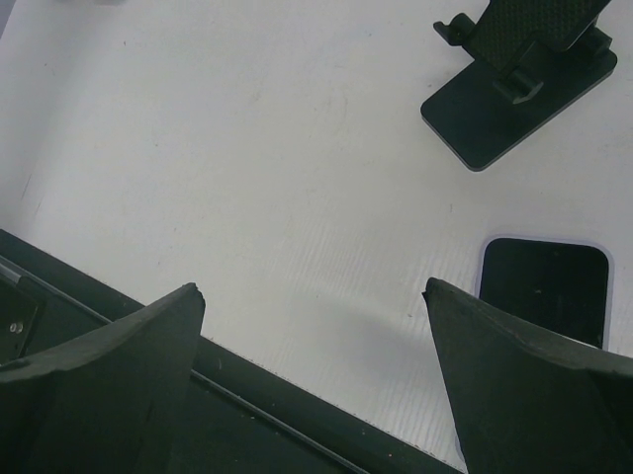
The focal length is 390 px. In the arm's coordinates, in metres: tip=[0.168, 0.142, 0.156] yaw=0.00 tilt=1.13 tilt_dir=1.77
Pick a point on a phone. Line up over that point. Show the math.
Phone: at (550, 283)
Going straight down, the gripper lands at: (394, 304)
Gap right in the image ≈ 0.100 m
Gap up in the image ≈ 0.011 m
Image right, in the arm's axes = (cos(yaw), sin(yaw)) = (cos(0.00), sin(0.00)) = (1.000, 0.000)
Image up, in the arm's axes = (-sin(yaw), cos(yaw)) = (0.000, 1.000)
Move = gap right × image right + gap up × image up = 0.100 × (1.000, 0.000) + 0.011 × (0.000, 1.000) = (0.100, 0.011) m
Goal = tip + move = (0.168, 0.142) + (0.100, 0.011) = (0.268, 0.153) m
Length of the move = √(0.100² + 0.011²) = 0.101 m
Lined up to begin with (within 0.02 m)? 0.101 ≥ 0.02, so no
